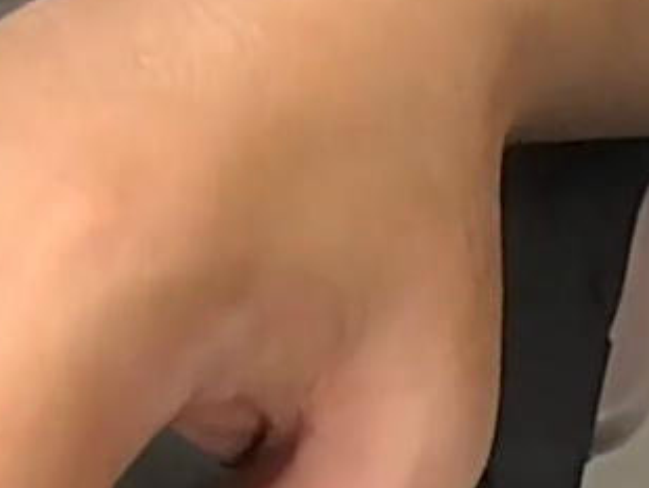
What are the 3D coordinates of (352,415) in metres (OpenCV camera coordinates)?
(0.003, 0.021, 0.162)

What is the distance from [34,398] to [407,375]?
0.172 feet

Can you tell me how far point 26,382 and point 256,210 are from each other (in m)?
0.035

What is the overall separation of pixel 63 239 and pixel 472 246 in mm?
64

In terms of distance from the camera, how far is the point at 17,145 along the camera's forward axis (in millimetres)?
145

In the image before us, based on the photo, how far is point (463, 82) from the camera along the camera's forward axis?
19.1cm

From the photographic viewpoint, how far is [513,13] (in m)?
0.211

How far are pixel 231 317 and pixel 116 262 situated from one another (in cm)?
1.6

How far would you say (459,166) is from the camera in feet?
0.599

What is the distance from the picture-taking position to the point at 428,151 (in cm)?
17.7

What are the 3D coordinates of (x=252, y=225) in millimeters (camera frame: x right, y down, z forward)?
(-8, -2, 148)

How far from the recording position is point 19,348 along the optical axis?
0.422 feet

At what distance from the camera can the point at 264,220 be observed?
0.150 meters

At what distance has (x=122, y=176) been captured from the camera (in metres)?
0.142

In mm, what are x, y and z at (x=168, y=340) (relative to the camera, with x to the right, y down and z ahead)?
(-16, 10, 138)

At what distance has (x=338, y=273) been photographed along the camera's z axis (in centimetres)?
15.7

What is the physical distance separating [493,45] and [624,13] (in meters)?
0.045

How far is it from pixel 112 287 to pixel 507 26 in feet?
0.324
